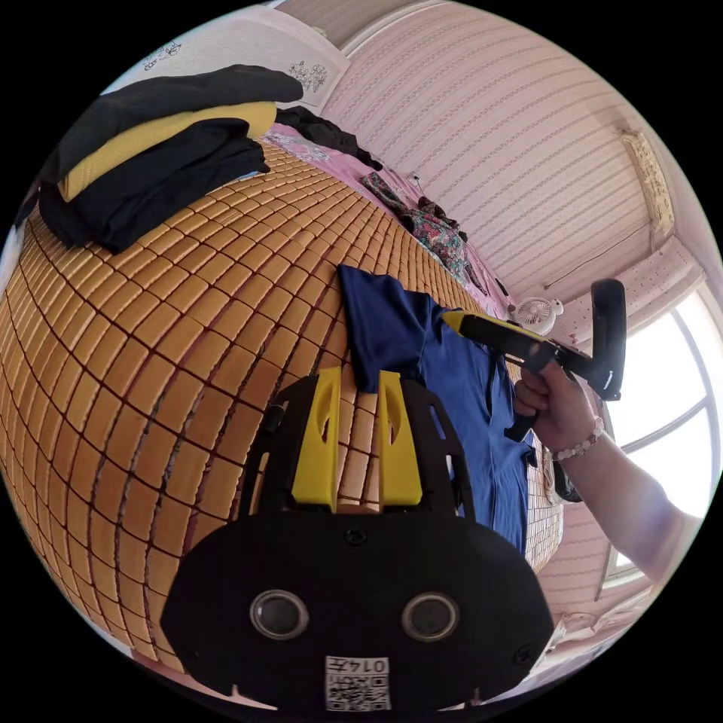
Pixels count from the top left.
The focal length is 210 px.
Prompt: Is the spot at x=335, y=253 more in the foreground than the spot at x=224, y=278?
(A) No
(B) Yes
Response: A

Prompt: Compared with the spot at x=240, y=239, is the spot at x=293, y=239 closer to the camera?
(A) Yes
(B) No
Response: B

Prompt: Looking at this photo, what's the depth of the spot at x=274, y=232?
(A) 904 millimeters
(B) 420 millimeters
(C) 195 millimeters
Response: C

